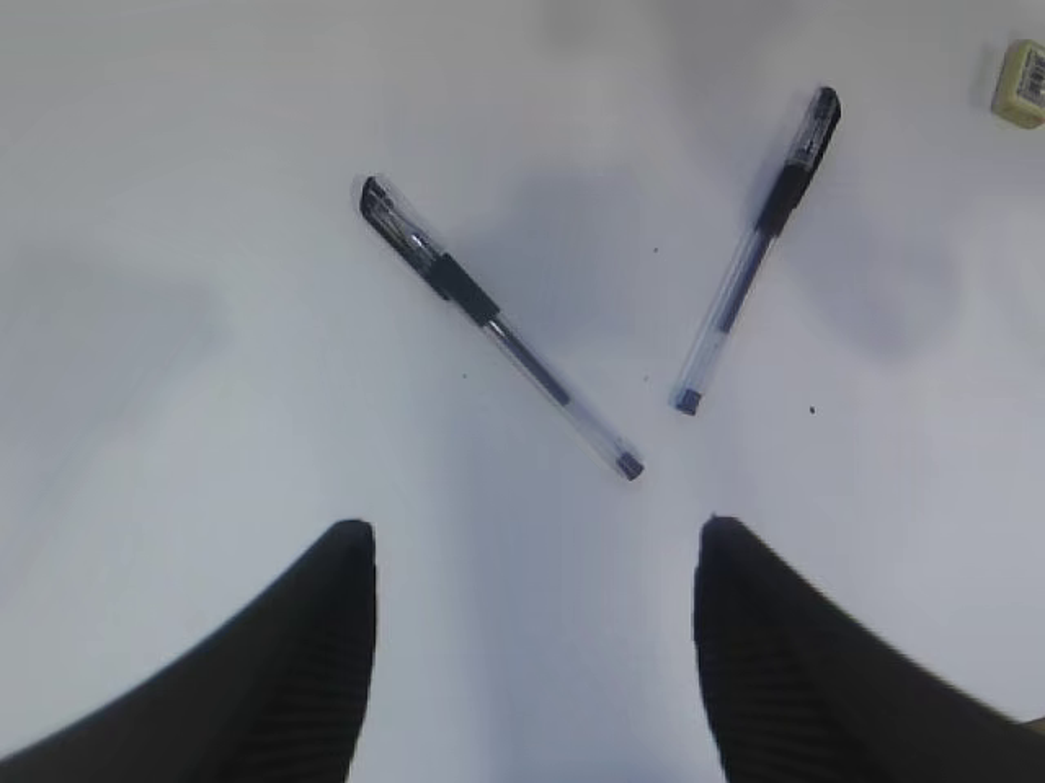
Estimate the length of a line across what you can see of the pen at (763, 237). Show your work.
Physical size: about 14.8 cm
Endpoints: (679, 410), (835, 93)
Apparent size = sqrt((835 - 679)^2 + (410 - 93)^2) = 353 px
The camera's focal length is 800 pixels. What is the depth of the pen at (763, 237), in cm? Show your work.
Depth = focal length * physical size / apparent size = 800 * 14.8 / 353 = 33.5 cm
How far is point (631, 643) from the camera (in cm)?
31.3
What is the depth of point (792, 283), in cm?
33.6
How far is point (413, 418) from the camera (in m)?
0.301
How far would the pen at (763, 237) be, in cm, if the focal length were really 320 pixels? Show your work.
Depth = focal length * physical size / apparent size = 320 * 14.8 / 353 = 13.4 cm
